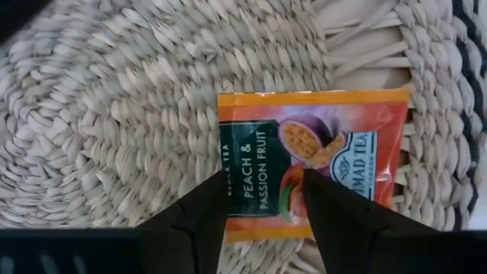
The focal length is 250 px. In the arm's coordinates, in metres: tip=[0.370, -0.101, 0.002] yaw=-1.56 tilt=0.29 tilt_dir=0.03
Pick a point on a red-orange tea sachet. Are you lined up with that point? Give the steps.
Red-orange tea sachet: at (327, 144)
Going straight down, the gripper lands at: (267, 182)
Gap right in the image: about 0.022 m
Gap up in the image: about 0.018 m
Image right, in the arm's axes = (cos(yaw), sin(yaw)) = (cos(-1.56), sin(-1.56)) = (0.011, -1.000)
Image up, in the arm's axes = (-sin(yaw), cos(yaw)) = (1.000, 0.011)
Move = gap right * image right + gap up * image up = 0.022 * (0.011, -1.000) + 0.018 * (1.000, 0.011) = (0.018, -0.022) m
Goal = tip + move = (0.370, -0.101) + (0.018, -0.022) = (0.388, -0.123) m
Distance to move = sqrt(0.018^2 + (-0.022)^2) = 0.028 m
Lined up (within 0.02 m)? 0.028 >= 0.02, so no
